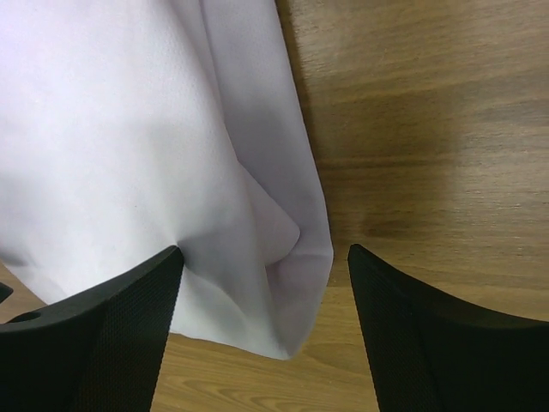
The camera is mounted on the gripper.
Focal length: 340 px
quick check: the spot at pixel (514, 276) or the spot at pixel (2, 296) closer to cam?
spot at pixel (514, 276)
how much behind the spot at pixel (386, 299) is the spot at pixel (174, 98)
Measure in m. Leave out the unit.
0.021
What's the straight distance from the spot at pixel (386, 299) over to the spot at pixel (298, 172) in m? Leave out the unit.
0.065
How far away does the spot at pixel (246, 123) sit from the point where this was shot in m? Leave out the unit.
0.136
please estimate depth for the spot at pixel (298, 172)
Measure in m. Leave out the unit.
0.143
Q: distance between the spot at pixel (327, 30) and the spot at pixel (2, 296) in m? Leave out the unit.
0.230
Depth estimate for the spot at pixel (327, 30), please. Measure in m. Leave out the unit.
0.124
